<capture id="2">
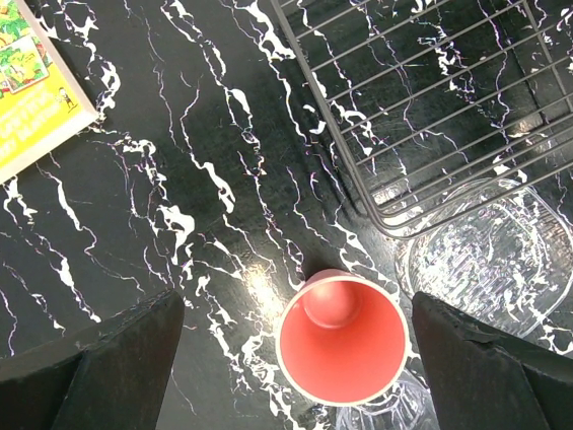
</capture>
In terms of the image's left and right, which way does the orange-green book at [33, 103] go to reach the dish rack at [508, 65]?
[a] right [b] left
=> [a] right
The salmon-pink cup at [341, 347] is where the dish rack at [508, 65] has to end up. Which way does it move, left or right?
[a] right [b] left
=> [b] left
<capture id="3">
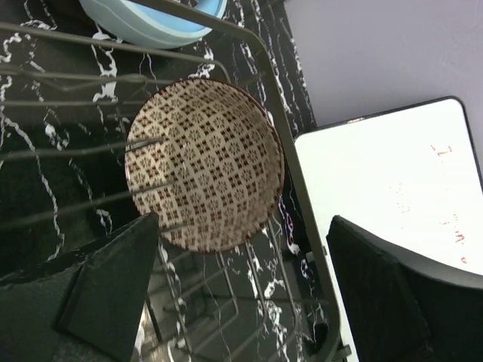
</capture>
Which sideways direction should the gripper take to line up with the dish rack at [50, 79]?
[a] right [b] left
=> [b] left
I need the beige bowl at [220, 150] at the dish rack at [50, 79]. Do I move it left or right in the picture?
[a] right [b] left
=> [b] left
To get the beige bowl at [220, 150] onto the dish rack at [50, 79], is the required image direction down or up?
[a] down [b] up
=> [b] up
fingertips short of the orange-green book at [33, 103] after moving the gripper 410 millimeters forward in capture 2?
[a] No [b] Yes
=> [a] No
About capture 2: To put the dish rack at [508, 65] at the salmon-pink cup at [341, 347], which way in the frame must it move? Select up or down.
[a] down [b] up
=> [a] down
